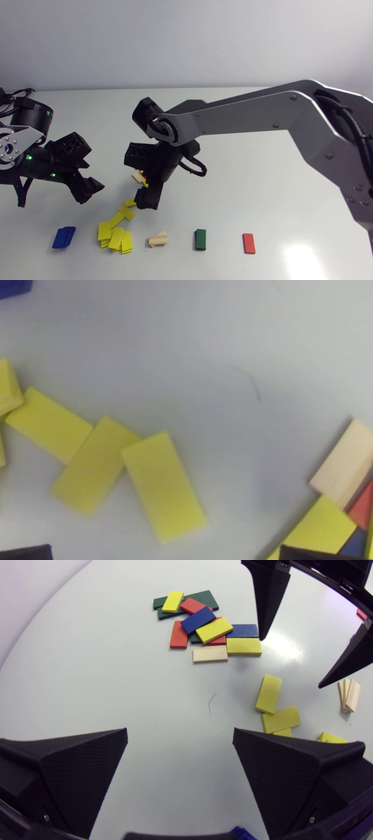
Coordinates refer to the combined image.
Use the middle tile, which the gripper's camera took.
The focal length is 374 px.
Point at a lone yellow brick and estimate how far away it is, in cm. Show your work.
Pixel: (162, 487)
Edge pixels: (142, 439), (184, 534)
Size in pixels = √((184 - 142)² + (534 - 439)²) = 104 px
Physical size ≈ 4.2 cm
Distance from the camera = focal length × physical size / size in pixels = 374 × 4.2 / 104 = 15.1 cm
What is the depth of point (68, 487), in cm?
15.4
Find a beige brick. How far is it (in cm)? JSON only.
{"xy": [347, 463], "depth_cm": 14.9}
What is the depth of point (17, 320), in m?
0.189
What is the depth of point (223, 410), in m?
0.164
